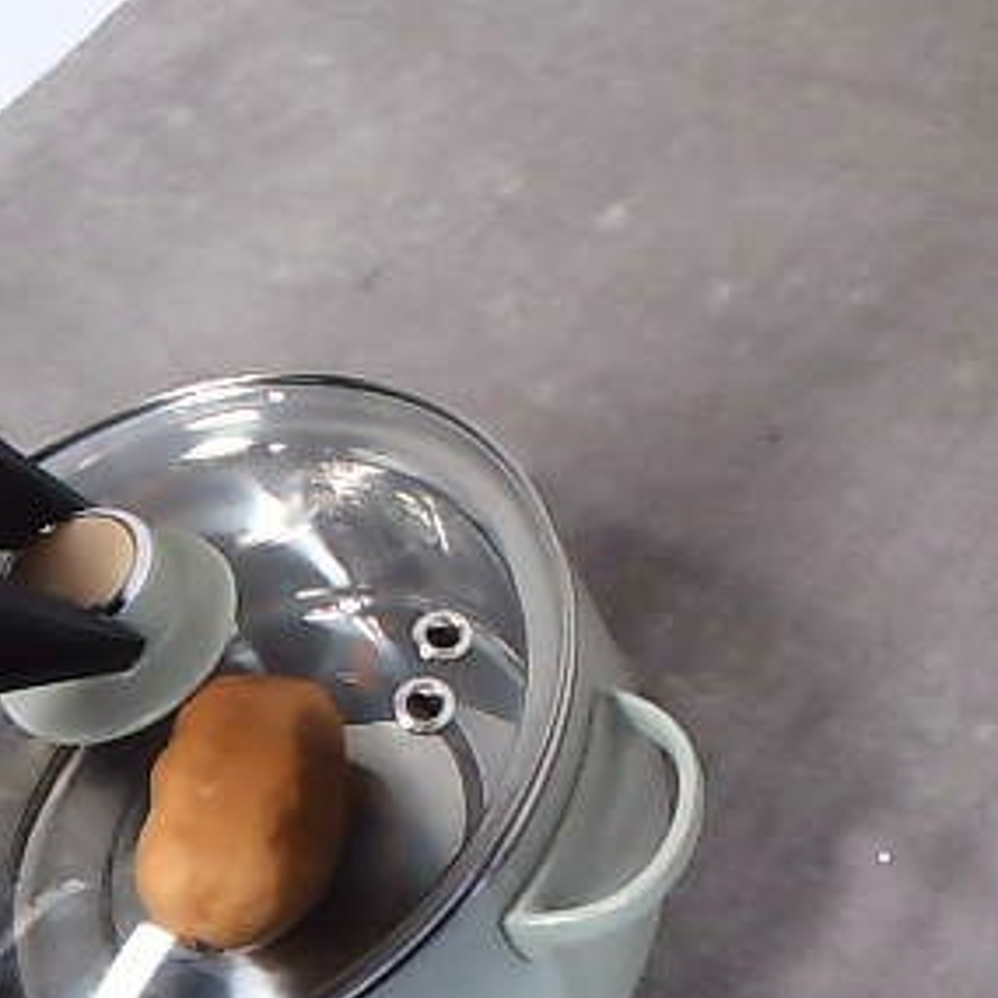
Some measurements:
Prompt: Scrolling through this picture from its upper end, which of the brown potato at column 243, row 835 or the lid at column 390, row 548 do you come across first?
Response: the lid

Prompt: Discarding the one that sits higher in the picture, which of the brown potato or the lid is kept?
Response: the brown potato

